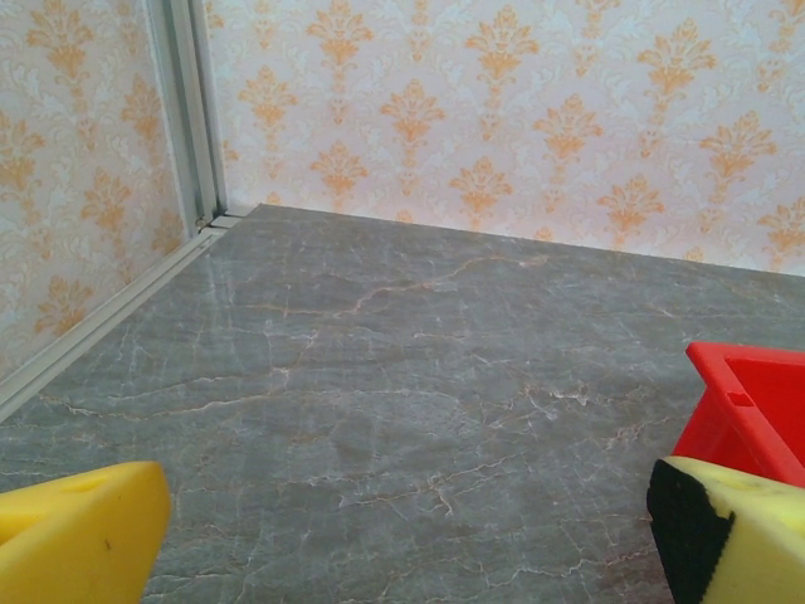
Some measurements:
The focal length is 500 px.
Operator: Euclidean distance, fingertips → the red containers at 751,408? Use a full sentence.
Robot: Distance from the claw tips to the red containers at 751,408 is estimated at 0.147 m.
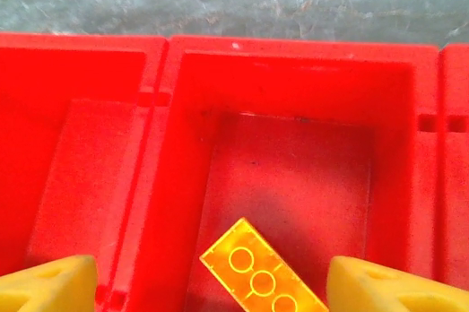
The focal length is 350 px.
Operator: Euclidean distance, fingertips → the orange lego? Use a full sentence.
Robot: Distance from the claw tips to the orange lego is estimated at 0.100 m.
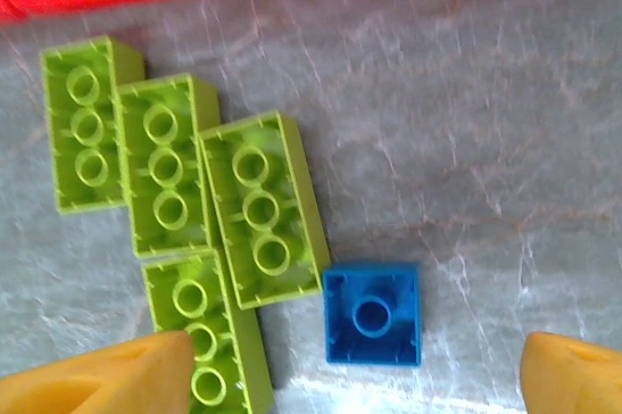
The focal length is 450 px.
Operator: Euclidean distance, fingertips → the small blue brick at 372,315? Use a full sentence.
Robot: Distance from the claw tips to the small blue brick at 372,315 is estimated at 0.061 m.
